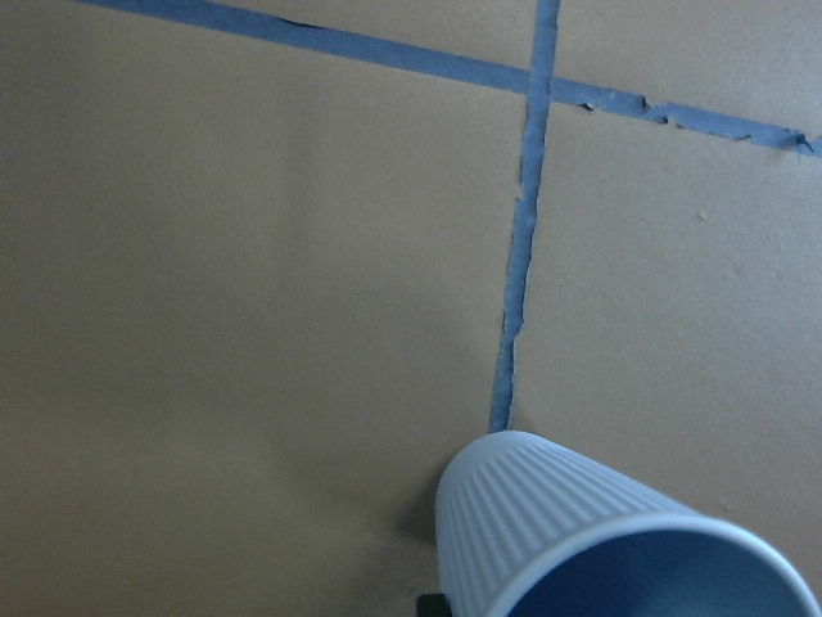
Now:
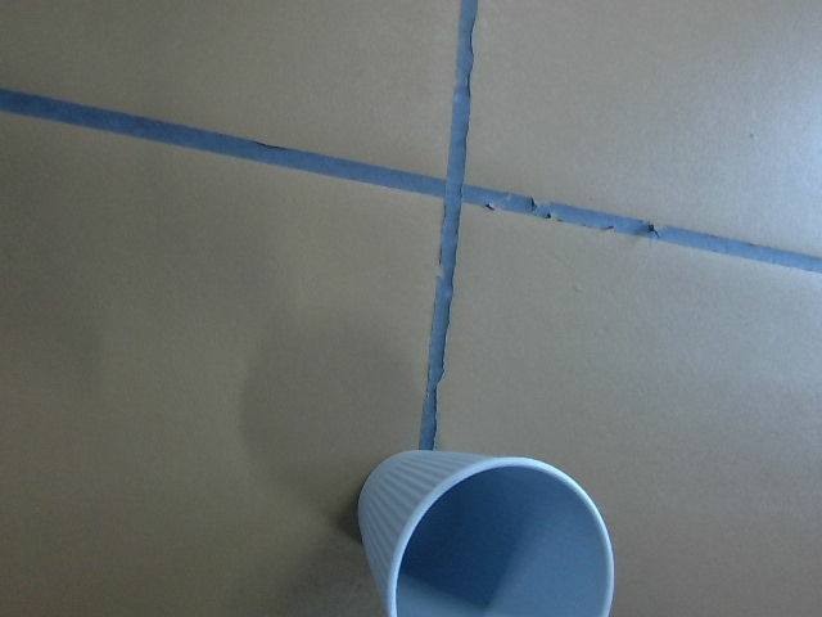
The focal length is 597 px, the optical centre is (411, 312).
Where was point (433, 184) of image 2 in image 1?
[512, 76]
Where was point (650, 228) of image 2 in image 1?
[799, 139]
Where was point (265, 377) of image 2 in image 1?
[293, 324]
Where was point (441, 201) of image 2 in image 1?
[522, 98]
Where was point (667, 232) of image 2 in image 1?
[819, 145]
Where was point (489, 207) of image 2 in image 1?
[587, 107]
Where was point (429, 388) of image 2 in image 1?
[504, 343]
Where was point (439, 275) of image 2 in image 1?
[519, 196]
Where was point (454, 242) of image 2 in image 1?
[538, 153]
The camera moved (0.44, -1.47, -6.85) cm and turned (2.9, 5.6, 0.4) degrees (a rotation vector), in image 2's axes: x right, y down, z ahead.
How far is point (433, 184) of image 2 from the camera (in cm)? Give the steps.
In image 1: (512, 76)
Lens distortion: small
With the camera's turn undone = (512, 76) rotated by (-2.9, -5.6, -0.4) degrees = (450, 112)
Shift in y = 112 - 184 = -72 px
Pixels from centre = 112 - 312 = -200 px
Depth = (focal length * move down - pixels from centre * move ahead) / shift = (597 * (-1.47) - (-200) * (-6.85)) / (-72) = (-877.59 - 1370) / (-72) = -2247.59 / (-72) = 31.2 cm
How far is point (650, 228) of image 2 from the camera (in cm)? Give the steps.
In image 1: (799, 139)
Lens distortion: small
With the camera's turn undone = (799, 139) rotated by (-2.9, -5.6, -0.4) degrees = (715, 178)
Shift in x = 715 - 650 = 65 px
Pixels from centre = 715 - 411 = 304 px
Depth = (focal length * move right - pixels from centre * move ahead) / shift = (597 * 0.44 - 304 * (-6.85)) / 65 = (262.68 - (-2082.4)) / 65 = 2345.08 / 65 = 36.1 cm
